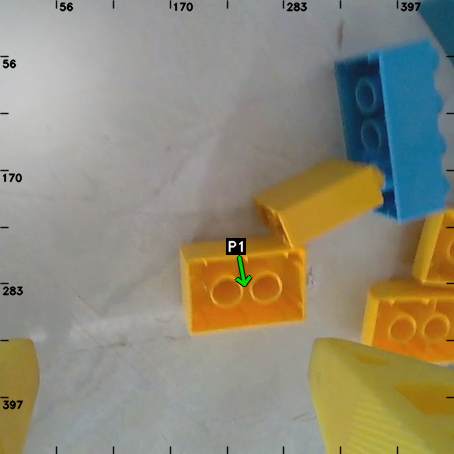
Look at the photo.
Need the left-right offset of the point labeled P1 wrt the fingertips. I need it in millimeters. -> 29mm right
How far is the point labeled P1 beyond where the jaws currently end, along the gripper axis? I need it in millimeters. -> 64mm
